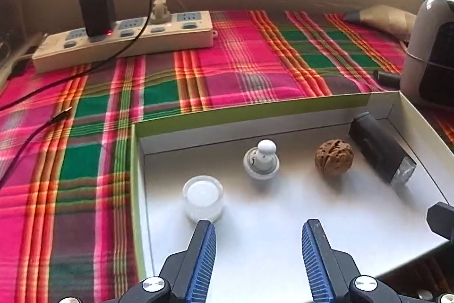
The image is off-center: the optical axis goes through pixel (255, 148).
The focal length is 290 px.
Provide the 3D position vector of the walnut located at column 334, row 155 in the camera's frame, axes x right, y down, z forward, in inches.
[2.2, 0.0, 8.1]

